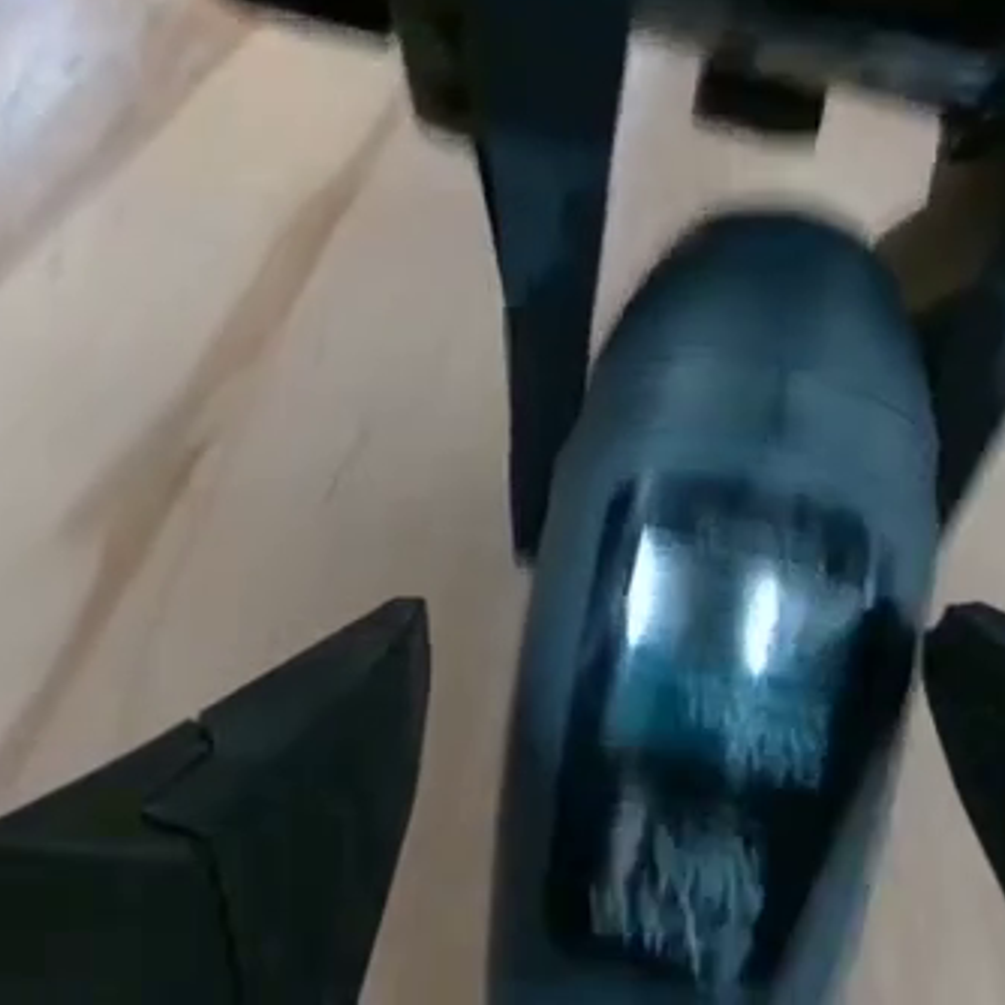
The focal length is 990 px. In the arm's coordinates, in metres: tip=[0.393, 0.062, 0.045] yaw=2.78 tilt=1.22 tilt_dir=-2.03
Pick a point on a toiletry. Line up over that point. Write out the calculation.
Toiletry: pixel (741, 600)
Where the gripper would land: (672, 639)
Error right in the picture ≈ 0.005 m
Error up in the picture ≈ -0.001 m
Picture right, in the arm's axes = (cos(yaw), sin(yaw)) = (cos(2.78), sin(2.78)) = (-0.935, 0.354)
Picture up, in the arm's axes = (-sin(yaw), cos(yaw)) = (-0.354, -0.935)
Move = error right * picture right + error up * picture up = 0.005 * (-0.935, 0.354) + (-0.001) * (-0.354, -0.935) = (-0.004, 0.003) m
Target = tip + move = (0.393, 0.062) + (-0.004, 0.003) = (0.389, 0.065) m
Distance to move = sqrt((-0.004)^2 + 0.003^2) = 0.005 m
Already lined up (within 0.02 m)? 0.005 < 0.02, so yes
